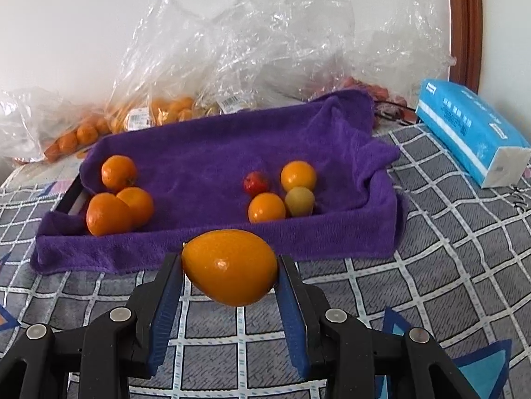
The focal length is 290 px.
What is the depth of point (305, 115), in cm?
34.9
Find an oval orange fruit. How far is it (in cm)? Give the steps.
Location: (265, 208)
Edges: (248, 209), (284, 204)
Span in pixels = √((284 − 248)² + (209 − 204)²) = 36 px
True span ≈ 3.0 cm
Distance = focal length × true span ÷ span in pixels = 290 × 3.0 ÷ 36 = 24.2 cm
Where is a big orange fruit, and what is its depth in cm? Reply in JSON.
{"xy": [231, 265], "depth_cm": 10.0}
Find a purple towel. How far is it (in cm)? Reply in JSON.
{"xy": [193, 166], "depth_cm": 34.0}
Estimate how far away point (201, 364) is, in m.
0.161
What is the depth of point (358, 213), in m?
0.193
